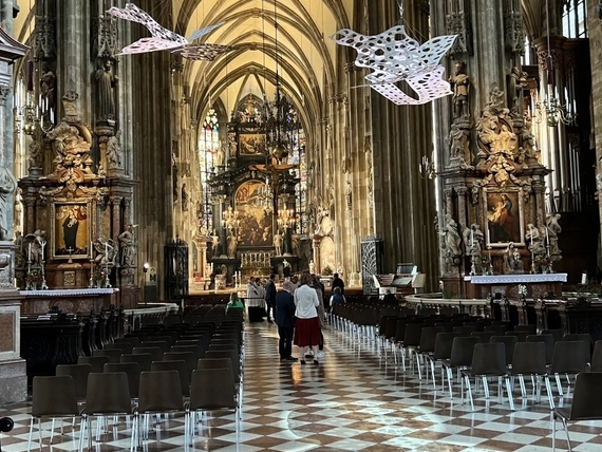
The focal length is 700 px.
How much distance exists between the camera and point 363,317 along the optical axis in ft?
50.1

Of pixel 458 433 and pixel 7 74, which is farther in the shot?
pixel 7 74

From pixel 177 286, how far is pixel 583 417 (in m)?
25.3

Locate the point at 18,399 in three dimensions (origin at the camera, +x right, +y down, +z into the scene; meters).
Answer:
(-3.79, 2.33, 9.29)

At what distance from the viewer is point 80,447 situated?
6.06 meters

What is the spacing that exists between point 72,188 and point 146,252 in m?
8.33

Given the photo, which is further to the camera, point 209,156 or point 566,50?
point 209,156

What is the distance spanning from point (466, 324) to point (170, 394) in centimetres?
508

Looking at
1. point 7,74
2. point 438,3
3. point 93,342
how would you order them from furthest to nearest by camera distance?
point 438,3 > point 93,342 > point 7,74

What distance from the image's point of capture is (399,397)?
9055 millimetres

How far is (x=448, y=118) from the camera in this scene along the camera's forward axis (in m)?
20.0

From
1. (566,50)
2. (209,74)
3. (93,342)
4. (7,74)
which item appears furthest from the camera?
(209,74)

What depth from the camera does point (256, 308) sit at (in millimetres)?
25957

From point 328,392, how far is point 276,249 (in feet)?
155

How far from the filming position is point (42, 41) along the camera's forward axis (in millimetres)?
18202

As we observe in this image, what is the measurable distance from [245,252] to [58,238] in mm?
39867

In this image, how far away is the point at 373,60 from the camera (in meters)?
15.5

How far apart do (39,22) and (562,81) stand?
1913 centimetres

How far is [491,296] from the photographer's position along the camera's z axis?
1608 cm

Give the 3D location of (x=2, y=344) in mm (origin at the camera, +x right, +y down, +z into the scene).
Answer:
(-3991, 1589, 9259)

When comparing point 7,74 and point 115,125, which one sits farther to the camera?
point 115,125

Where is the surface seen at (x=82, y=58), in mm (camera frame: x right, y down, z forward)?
(-5704, -4377, 18101)

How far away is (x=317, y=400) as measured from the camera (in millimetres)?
9010
